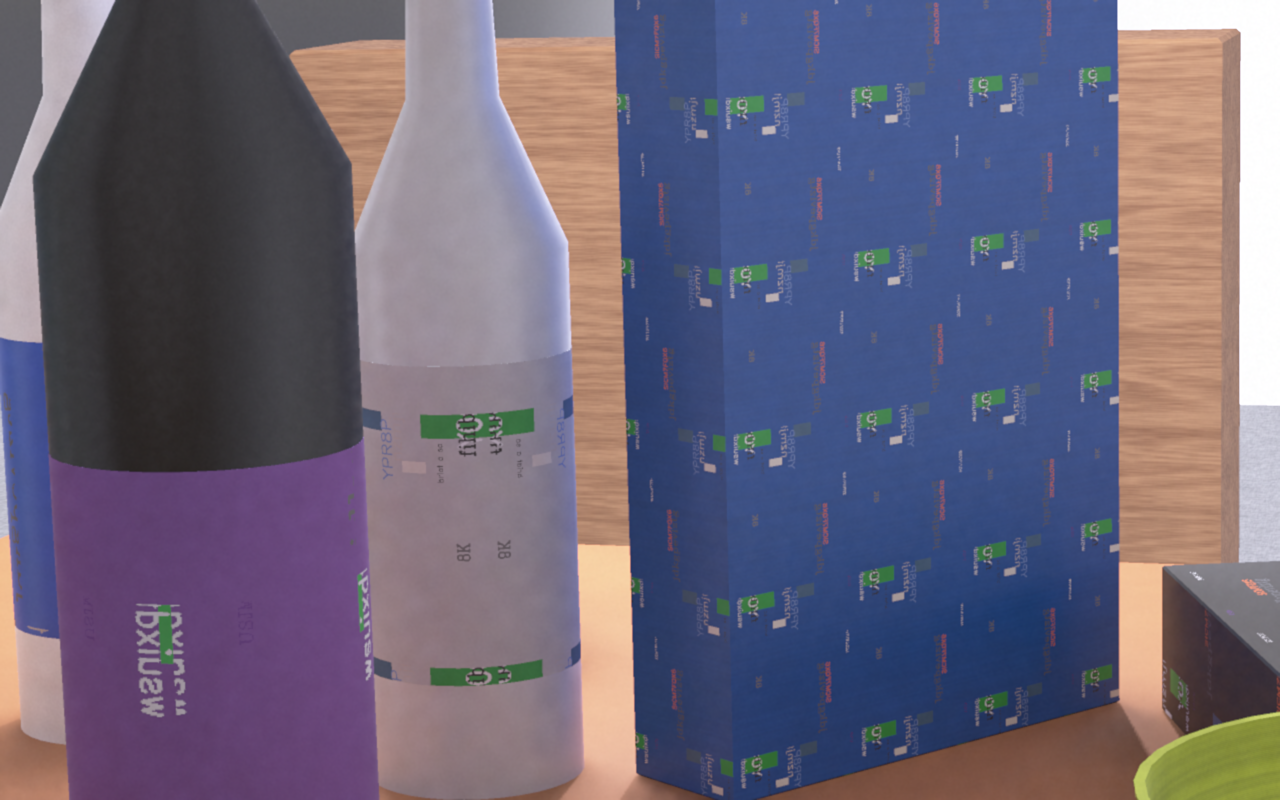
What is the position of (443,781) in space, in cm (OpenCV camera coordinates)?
(-6.7, 13.1, 106.0)

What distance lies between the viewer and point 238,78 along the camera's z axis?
2.730 feet

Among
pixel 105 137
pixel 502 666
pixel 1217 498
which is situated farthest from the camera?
pixel 1217 498

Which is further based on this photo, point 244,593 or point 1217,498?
point 1217,498

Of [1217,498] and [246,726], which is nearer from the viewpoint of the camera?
[246,726]

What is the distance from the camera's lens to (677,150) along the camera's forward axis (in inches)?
40.27

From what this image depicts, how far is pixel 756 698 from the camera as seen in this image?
3.424ft

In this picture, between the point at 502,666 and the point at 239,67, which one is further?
the point at 502,666

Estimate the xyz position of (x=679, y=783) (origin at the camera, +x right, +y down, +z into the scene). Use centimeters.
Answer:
(1.4, 13.2, 106.4)

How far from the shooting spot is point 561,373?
1058 millimetres

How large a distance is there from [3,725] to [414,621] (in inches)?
8.19

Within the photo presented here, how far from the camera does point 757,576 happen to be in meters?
1.038

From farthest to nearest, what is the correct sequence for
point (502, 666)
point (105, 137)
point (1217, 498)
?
point (1217, 498) → point (502, 666) → point (105, 137)

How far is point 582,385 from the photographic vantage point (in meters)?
2.857

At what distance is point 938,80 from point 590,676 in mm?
295

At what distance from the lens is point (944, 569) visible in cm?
109.4

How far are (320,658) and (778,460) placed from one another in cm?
23.4

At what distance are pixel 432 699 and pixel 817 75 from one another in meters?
0.248

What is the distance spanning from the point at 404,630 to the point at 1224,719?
11.05 inches

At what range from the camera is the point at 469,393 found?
103.7 cm

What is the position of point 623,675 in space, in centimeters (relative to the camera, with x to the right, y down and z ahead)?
(-0.7, 10.9, 122.1)

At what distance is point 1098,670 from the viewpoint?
1.151 metres

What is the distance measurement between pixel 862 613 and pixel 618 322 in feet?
5.824
